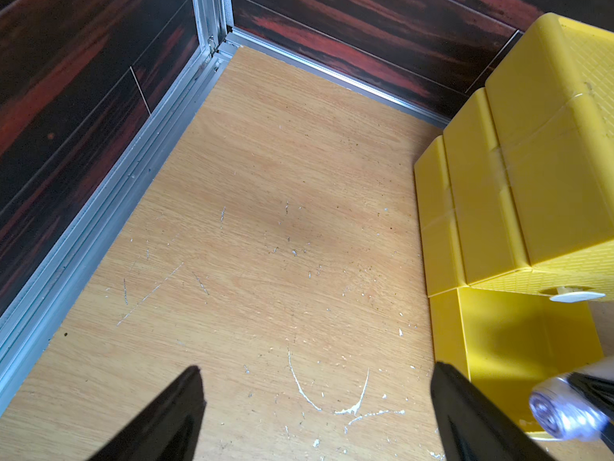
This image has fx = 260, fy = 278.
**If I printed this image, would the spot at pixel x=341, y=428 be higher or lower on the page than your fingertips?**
lower

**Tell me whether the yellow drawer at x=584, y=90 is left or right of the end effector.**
right

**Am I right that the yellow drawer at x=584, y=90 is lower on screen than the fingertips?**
no

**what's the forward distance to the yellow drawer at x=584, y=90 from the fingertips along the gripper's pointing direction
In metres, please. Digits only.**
0.16

